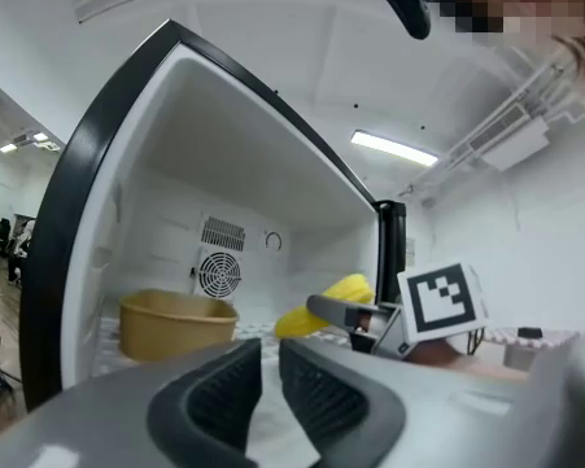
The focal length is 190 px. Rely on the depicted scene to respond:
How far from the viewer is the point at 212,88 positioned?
13.4 cm

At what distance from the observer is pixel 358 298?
23.0 cm

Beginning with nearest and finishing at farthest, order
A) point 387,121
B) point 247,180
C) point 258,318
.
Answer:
point 247,180 → point 258,318 → point 387,121

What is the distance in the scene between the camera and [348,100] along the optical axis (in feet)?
7.148

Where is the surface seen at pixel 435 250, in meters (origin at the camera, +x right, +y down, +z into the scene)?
(2.807, 0.305, 3.447)

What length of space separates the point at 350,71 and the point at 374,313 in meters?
2.538

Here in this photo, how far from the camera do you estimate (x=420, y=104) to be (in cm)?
198.2

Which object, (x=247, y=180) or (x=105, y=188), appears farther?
(x=247, y=180)

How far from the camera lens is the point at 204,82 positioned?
127 mm

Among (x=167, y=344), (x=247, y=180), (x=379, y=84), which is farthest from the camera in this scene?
(x=379, y=84)

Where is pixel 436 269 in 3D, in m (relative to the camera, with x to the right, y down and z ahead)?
(0.131, 0.030, 0.157)

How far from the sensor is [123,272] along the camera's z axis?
0.213 m

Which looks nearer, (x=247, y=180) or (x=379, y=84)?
(x=247, y=180)

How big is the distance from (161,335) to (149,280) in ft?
0.531

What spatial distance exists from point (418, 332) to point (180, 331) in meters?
0.196

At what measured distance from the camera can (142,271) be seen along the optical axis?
0.234m

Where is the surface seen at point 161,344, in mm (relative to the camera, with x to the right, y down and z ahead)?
(-103, 89, 122)

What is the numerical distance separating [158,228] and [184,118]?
0.581ft

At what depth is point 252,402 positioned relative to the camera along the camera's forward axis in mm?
85

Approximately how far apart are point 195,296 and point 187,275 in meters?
0.039

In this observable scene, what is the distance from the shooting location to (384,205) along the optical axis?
0.365m

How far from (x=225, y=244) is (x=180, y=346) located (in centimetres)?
23.4

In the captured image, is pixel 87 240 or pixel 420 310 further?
pixel 420 310
